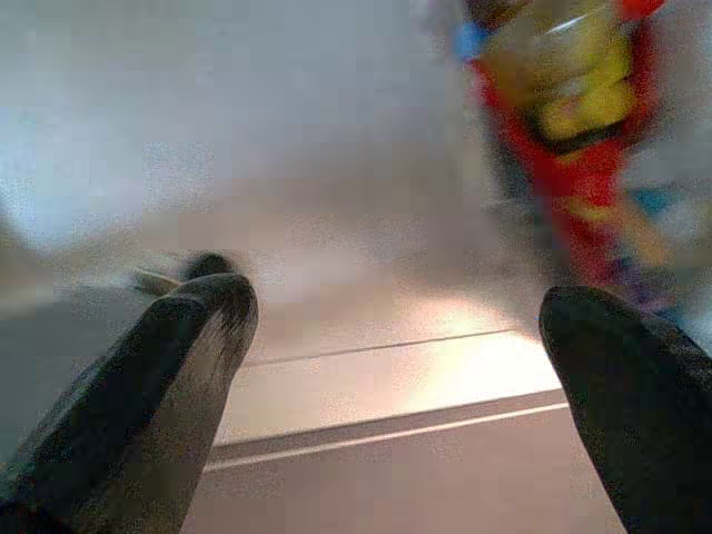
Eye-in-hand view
Tell me the distance from the viewpoint to the point at column 397, row 425.
25.9 inches.

Tell me the distance from the viewpoint to the point at column 329, row 439.
25.0 inches.

Tell me the distance from the viewpoint to the point at column 31, row 168.
21.1 inches.

Tell me the distance from the viewpoint to the point at column 401, row 302.
25.8 inches.

Tell me the distance from the viewpoint to the point at column 296, row 362.
24.8 inches.

Tell me the distance from the viewpoint to the point at column 682, row 407.
2.5 inches.

Depth estimate for the point at column 616, row 384, please.
3.0 inches.

How distant is the point at column 329, row 439 from the point at column 397, row 425?
4.0 inches.

